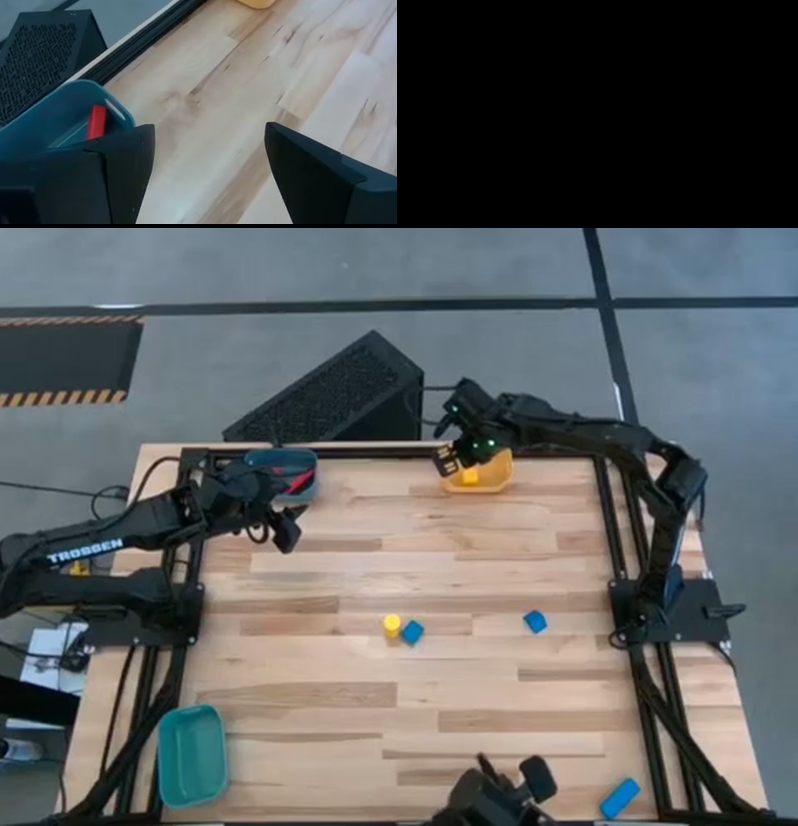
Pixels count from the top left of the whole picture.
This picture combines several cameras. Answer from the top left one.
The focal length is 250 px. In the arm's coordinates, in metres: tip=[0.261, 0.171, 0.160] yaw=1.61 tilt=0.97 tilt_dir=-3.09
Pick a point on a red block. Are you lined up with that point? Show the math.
Red block: at (97, 121)
Where the gripper would land if it went straight down: (200, 211)
Offset right in the image ≈ -0.108 m
Offset up in the image ≈ 0.082 m
Image right, in the arm's axes = (cos(yaw), sin(yaw)) = (cos(1.61), sin(1.61)) = (-0.039, 0.999)
Image up, in the arm's axes = (-sin(yaw), cos(yaw)) = (-0.999, -0.039)
Move = offset right · image right + offset up · image up = -0.108 · (-0.039, 0.999) + 0.082 · (-0.999, -0.039) = (-0.078, -0.111) m
Goal = tip + move = (0.261, 0.171) + (-0.078, -0.111) = (0.183, 0.060) m
Length of the move = √((-0.078)² + (-0.111)²) = 0.136 m
Lined up (within 0.02 m)? 0.136 ≥ 0.02, so no
